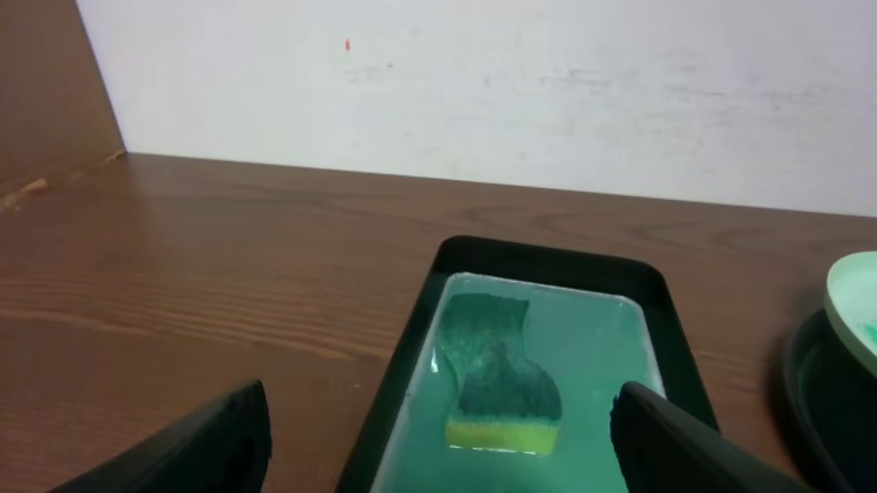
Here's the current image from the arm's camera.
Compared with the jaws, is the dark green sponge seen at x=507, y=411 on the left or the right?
right
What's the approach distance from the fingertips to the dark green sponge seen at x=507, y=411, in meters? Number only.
0.14
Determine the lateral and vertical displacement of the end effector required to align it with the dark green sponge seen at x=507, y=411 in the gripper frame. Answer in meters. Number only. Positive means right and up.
(0.04, -0.15)
